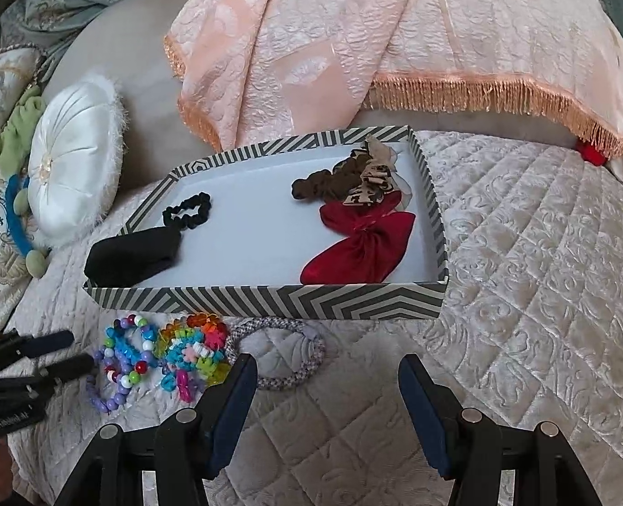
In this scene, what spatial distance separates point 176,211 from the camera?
12.85 inches

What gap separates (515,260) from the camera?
16.8cm

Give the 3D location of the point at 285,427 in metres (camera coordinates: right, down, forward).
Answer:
(-0.015, 0.092, 0.128)

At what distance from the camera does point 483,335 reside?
13.8 centimetres

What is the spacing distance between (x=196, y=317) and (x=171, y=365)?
43 mm

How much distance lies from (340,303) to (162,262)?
0.181m

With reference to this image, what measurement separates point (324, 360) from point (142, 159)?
0.608m

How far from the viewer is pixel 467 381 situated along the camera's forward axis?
0.398 feet

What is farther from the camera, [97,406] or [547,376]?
[97,406]

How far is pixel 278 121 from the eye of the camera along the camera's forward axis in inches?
15.60

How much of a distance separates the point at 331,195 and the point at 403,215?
95 millimetres

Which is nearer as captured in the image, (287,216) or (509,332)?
(509,332)

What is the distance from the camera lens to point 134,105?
0.439 m

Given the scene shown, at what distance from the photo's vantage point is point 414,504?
3.22 inches

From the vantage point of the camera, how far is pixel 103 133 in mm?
387

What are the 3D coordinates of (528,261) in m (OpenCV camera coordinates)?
(0.160, 0.001, 0.163)

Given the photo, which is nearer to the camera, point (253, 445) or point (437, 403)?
point (437, 403)
